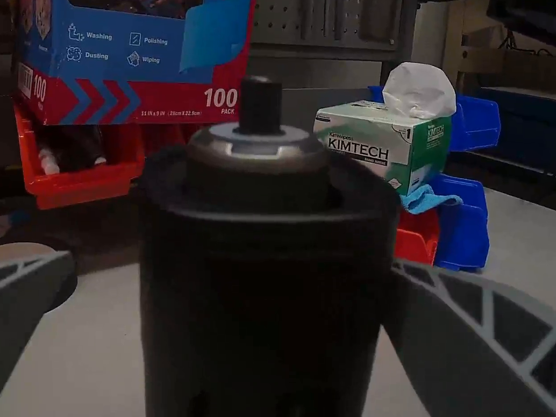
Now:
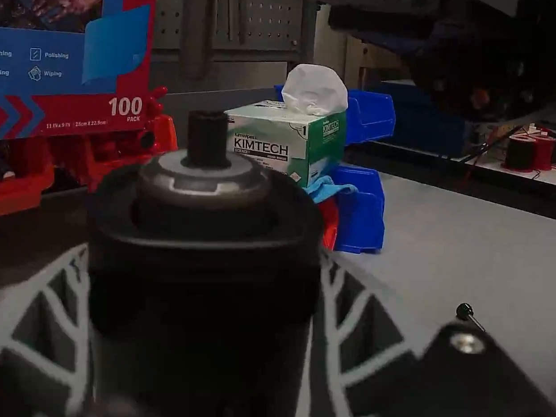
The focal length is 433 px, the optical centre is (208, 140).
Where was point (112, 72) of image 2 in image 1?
[210, 61]
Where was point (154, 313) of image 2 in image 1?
moved
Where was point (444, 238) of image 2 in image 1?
[550, 261]
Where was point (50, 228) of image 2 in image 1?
[133, 218]
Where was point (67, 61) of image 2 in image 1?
[166, 48]
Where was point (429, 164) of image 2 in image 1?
[531, 180]
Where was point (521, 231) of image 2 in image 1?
out of view
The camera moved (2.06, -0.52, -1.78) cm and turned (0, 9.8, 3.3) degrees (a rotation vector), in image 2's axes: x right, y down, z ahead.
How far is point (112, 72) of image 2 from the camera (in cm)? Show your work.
Match in image 1: (210, 61)
Lens distortion: small
Corrected for the turn = (210, 61) rotated by (0, -9.8, -3.3) degrees = (131, 62)
Parallax in x = 131 − 112 = 19 px
Pixels from centre = 131 − 208 = -77 px
Depth = (focal length × move right − pixels from centre × move ahead) / parallax = (433 × 2.06 − (-77) × (-1.78)) / 19 = (891.98 − 137.06) / 19 = 754.92 / 19 = 39.7 cm
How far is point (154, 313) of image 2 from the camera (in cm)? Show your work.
Match in image 1: it moved, so can't triangulate
Depth by eye ≈ 9.6 cm
